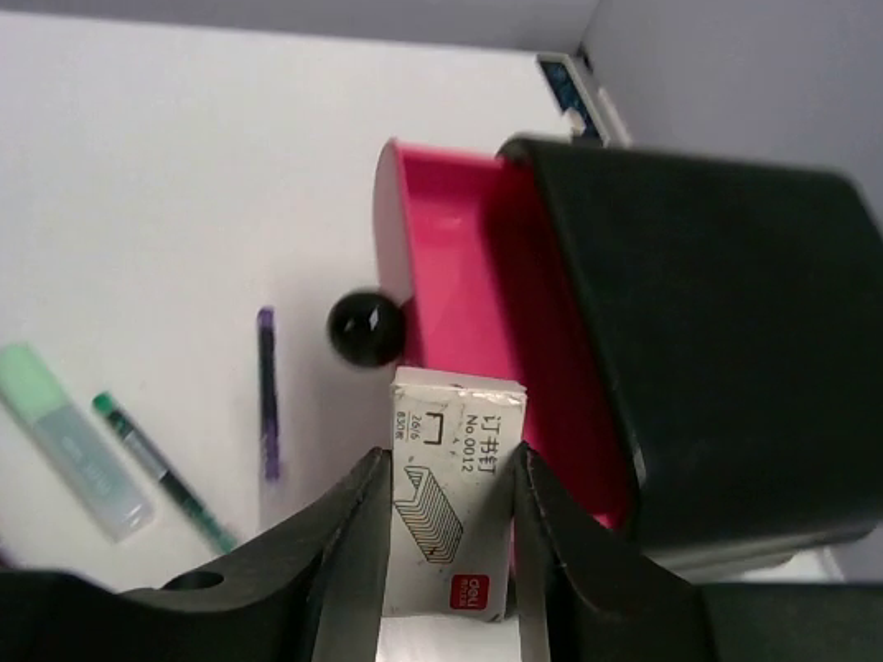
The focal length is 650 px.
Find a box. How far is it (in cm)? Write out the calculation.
Pixel: (457, 424)
Opposite edges: (447, 613), (460, 374)
Apparent size = sqrt((460 - 447)**2 + (613 - 374)**2) = 239 px
True size ~ 5.2 cm
Depth = focal length * true size / apparent size = 650 * 5.2 / 239 = 14.1 cm
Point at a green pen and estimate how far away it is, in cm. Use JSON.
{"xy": [139, 445], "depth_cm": 33.9}
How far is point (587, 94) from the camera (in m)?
0.618
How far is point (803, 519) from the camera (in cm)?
24.6
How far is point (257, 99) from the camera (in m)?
0.480
